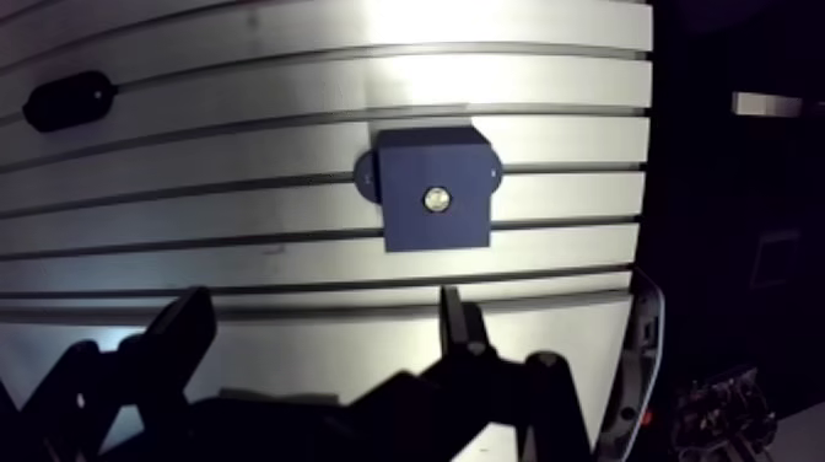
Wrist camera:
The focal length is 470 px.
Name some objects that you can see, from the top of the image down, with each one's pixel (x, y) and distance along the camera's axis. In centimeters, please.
black oval object: [85, 97]; 32.0 cm
dark blue box: [459, 160]; 30.7 cm

